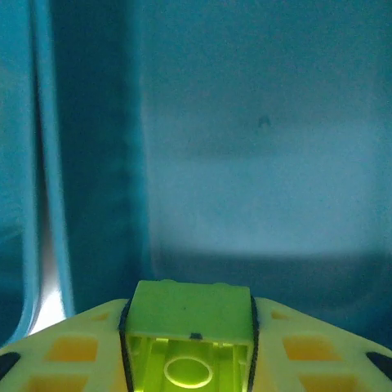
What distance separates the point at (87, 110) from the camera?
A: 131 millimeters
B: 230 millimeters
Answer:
A: 131 millimeters
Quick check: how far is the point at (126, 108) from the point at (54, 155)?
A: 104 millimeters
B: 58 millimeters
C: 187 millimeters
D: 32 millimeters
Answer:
B: 58 millimeters
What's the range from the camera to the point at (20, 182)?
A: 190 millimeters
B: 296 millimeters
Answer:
A: 190 millimeters
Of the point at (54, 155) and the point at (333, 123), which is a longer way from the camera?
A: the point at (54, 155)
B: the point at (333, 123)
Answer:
B: the point at (333, 123)
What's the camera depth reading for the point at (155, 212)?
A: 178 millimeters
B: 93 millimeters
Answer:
A: 178 millimeters
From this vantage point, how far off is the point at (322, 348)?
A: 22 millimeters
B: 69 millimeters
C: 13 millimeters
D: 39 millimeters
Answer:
B: 69 millimeters
